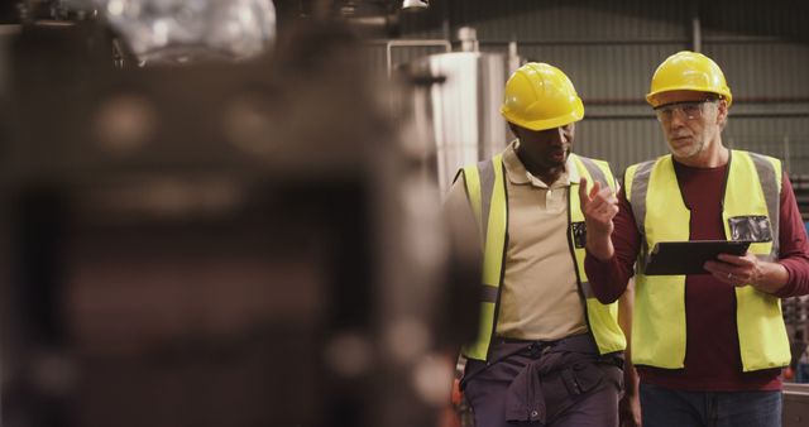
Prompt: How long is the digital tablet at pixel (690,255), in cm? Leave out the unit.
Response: 24.9

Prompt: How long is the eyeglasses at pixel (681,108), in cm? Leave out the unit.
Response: 15.7

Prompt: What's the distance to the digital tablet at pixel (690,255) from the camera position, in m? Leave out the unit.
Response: 4.245

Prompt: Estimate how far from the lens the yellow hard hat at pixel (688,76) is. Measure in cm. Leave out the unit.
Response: 461.4

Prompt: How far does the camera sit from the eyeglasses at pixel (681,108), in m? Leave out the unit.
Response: 4.573

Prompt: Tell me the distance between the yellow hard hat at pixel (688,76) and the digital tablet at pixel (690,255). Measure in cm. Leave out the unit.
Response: 58.6

